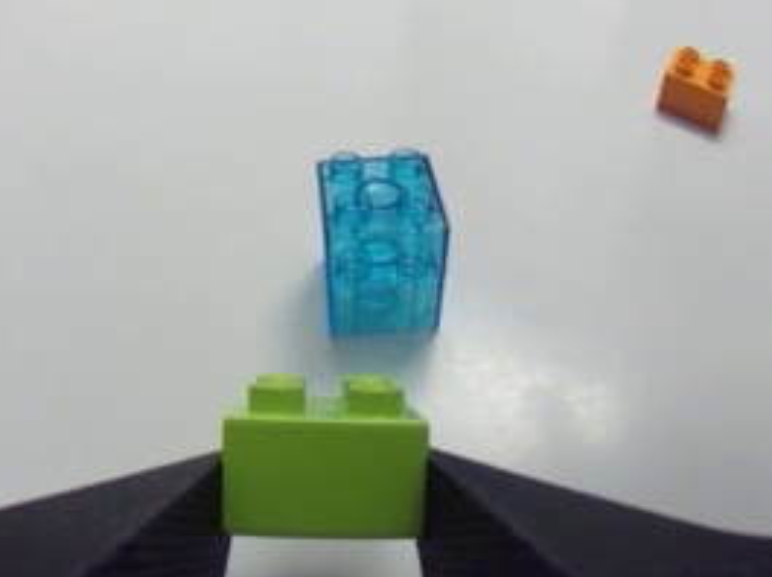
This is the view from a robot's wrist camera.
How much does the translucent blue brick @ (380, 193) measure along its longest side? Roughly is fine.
5 cm
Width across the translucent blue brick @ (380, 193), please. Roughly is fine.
3 cm
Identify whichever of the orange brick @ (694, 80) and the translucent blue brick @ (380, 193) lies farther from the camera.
the orange brick
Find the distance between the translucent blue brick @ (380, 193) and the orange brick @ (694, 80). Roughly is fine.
18 cm
